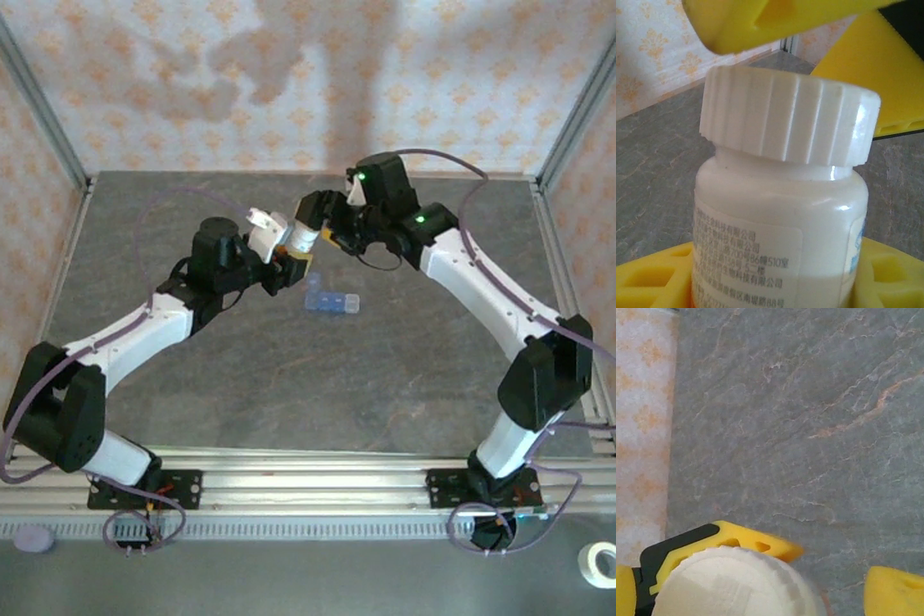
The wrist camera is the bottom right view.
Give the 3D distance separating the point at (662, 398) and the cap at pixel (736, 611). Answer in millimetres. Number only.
688
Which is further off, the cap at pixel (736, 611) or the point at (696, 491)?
point at (696, 491)
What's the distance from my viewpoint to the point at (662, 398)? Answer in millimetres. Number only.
719
